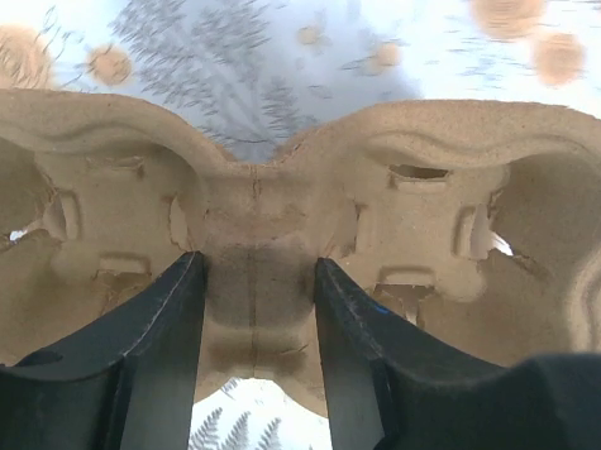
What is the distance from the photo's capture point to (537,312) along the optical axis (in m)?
0.157

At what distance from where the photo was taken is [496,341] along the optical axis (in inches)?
6.71

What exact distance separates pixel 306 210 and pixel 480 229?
0.222 ft

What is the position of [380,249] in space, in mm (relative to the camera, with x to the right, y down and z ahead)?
(27, 8, 175)

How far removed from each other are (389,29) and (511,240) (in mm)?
143

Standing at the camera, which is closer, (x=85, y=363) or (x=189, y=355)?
(x=85, y=363)

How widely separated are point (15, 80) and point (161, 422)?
245mm

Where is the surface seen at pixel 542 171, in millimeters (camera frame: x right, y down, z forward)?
(70, -16, 148)

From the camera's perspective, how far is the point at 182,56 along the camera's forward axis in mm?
258

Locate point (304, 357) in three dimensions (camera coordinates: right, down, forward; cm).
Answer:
(0.1, 4.1, 15.7)

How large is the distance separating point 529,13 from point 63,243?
0.247 m

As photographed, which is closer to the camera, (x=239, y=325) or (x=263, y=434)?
(x=239, y=325)

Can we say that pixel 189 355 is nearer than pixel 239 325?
Yes

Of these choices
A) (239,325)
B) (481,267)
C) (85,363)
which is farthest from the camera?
(481,267)

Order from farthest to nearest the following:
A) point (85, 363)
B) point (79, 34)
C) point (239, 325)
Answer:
point (79, 34) → point (239, 325) → point (85, 363)

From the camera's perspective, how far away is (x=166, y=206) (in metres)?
0.161

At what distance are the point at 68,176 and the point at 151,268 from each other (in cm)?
4.6

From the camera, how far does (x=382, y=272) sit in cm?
17.9

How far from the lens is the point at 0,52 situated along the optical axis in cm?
25.6

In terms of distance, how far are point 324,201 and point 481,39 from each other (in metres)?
0.169

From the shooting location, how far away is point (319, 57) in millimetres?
260

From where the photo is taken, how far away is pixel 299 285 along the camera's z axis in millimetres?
143

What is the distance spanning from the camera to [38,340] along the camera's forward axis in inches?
6.94
